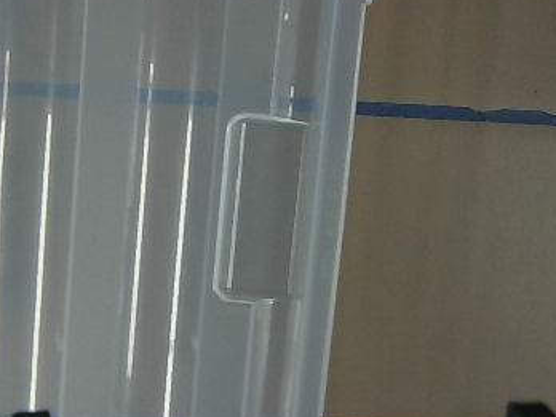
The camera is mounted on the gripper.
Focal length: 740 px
How much distance separates the camera from the surface at (369, 398)? No need to be exact.

22 inches

What's the z-distance of the surface at (497, 135) from the camera? No need to be exact.

21 inches

For this image, determine the depth of the surface at (360, 240). No need to be exact.

21 inches

Checking: how far is the surface at (497, 286) from my camera right now? No need to be exact.

22 inches

Roughly how far is the surface at (464, 302) from the surface at (369, 398) in the actual scene? No need to be exact.

4 inches

